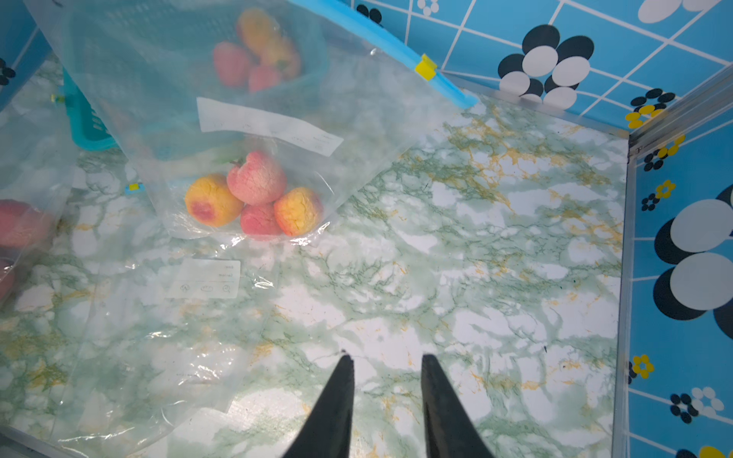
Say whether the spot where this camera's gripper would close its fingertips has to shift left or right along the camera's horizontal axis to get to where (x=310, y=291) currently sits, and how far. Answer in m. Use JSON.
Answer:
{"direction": "left", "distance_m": 0.107}

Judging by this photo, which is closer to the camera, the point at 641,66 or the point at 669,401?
the point at 669,401

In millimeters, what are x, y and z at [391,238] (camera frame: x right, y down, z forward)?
(17, 21, 416)

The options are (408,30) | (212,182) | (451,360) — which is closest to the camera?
(212,182)

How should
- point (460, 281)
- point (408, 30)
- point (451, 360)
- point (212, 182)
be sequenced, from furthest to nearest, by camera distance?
point (408, 30)
point (460, 281)
point (451, 360)
point (212, 182)

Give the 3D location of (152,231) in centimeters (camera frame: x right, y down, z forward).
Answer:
(-35.8, 1.1, 39.9)

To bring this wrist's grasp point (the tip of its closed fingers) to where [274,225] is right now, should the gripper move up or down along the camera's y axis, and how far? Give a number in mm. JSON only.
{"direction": "up", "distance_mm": 49}

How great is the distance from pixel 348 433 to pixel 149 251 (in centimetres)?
45.3

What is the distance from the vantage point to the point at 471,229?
42.8 centimetres

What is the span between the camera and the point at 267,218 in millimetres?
369

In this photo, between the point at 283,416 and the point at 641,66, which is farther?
the point at 641,66

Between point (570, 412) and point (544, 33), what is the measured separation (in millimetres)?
544

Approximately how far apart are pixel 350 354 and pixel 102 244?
410 millimetres

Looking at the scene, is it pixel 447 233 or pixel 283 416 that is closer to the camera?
pixel 283 416

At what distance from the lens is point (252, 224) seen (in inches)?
14.65

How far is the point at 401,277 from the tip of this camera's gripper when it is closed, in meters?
0.308

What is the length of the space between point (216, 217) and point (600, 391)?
596mm

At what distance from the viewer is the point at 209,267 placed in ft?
1.277

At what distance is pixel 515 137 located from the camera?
48.3 cm

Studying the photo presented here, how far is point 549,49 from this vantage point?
0.434m

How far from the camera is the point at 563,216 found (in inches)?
17.52

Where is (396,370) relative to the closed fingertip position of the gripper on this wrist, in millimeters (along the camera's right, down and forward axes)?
(22, 143, 269)

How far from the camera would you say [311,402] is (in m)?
0.348

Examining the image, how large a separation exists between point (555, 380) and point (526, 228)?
215 mm

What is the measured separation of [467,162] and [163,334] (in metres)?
0.536

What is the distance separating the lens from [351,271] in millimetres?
398

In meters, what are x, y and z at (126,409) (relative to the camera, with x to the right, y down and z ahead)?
(-0.334, 0.226, 0.336)
